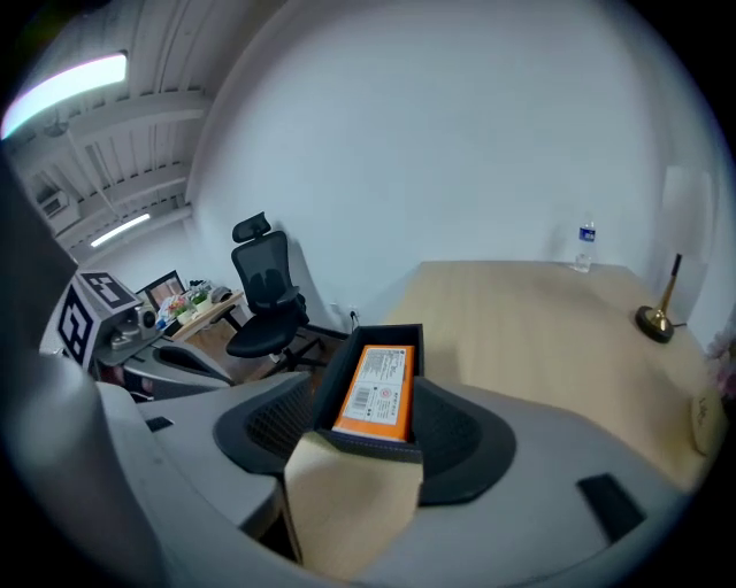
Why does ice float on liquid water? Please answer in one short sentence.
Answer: Ice floats because it is less dense than liquid water.
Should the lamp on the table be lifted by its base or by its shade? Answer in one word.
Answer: Base
Could you estimate how far the spot at (381, 394) is from the camera? Roughly is fine.
Answer: Maybe 20 cm.
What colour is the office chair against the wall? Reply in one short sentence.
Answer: The office chair is black.
Need depth of the surface at (253, 308) from the camera. Roughly is fine.
Answer: The camera is 121 cm from the surface at (253, 308).
I'd like to know the distance between the surface at (223, 207) and the surface at (370, 349). Roughly is fine.
Answer: My estimate is 230 cm.
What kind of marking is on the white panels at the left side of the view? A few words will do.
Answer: Black-and-white square fiducial markers
how far is it the spot at (381, 394) to the surface at (253, 308)
Roughly is fine.
Answer: My estimate is 136 cm.
